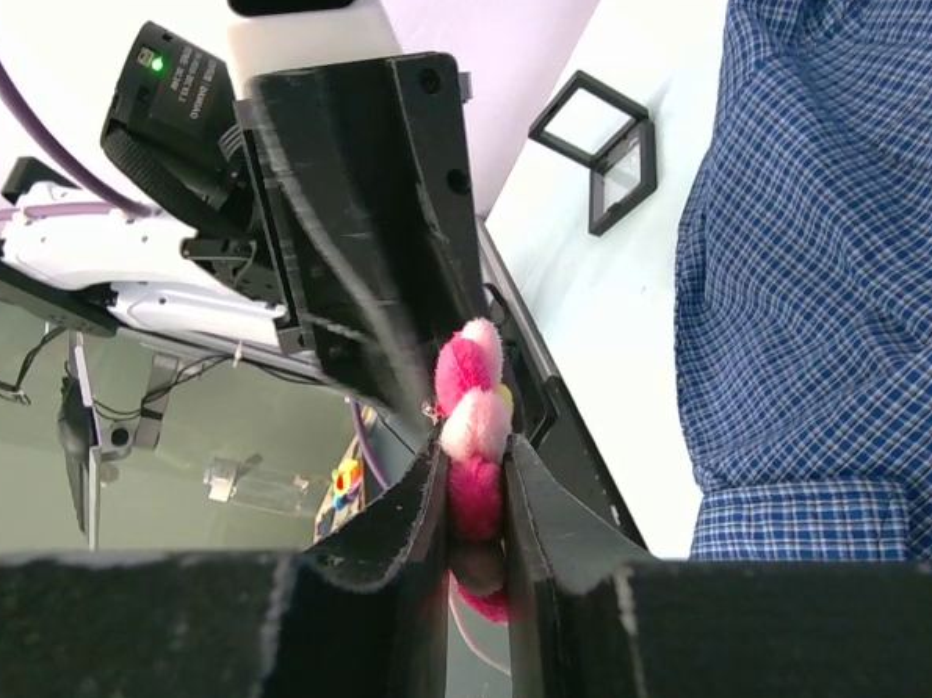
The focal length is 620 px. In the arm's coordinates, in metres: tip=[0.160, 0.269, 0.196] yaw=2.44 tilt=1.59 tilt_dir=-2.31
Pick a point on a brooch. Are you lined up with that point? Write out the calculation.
Brooch: pixel (470, 409)
Going straight down, the gripper lands at: (917, 585)
Error right in the image ≈ 0.022 m (measured parallel to the ground, though from here the point appears left of the landing spot)
Error up in the image ≈ -0.011 m (measured parallel to the ground, though from here the point appears above the landing spot)
Image right, in the arm's axes = (cos(yaw), sin(yaw)) = (cos(2.44), sin(2.44)) = (-0.764, 0.645)
Image up, in the arm's axes = (-sin(yaw), cos(yaw)) = (-0.645, -0.764)
Move = error right × image right + error up × image up = 0.022 × (-0.764, 0.645) + (-0.011) × (-0.645, -0.764) = (-0.010, 0.023) m
Target = tip + move = (0.160, 0.269) + (-0.010, 0.023) = (0.150, 0.292) m
Length of the move = √((-0.010)² + 0.023²) = 0.025 m
Lined up (within 0.02 m)? 0.025 ≥ 0.02, so no
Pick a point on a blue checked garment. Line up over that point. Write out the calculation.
Blue checked garment: pixel (838, 276)
Going straight down, the gripper lands at: (917, 585)
Error right in the image ≈ 0.033 m (measured parallel to the ground, though from here the point appears left of the landing spot)
Error up in the image ≈ 0.131 m
Image right, in the arm's axes = (cos(yaw), sin(yaw)) = (cos(2.44), sin(2.44)) = (-0.764, 0.645)
Image up, in the arm's axes = (-sin(yaw), cos(yaw)) = (-0.645, -0.764)
Move = error right × image right + error up × image up = 0.033 × (-0.764, 0.645) + 0.131 × (-0.645, -0.764) = (-0.110, -0.079) m
Target = tip + move = (0.160, 0.269) + (-0.110, -0.079) = (0.050, 0.190) m
Length of the move = √((-0.110)² + (-0.079)²) = 0.135 m
Lined up before moving (within 0.02 m)? 0.135 ≥ 0.02, so no
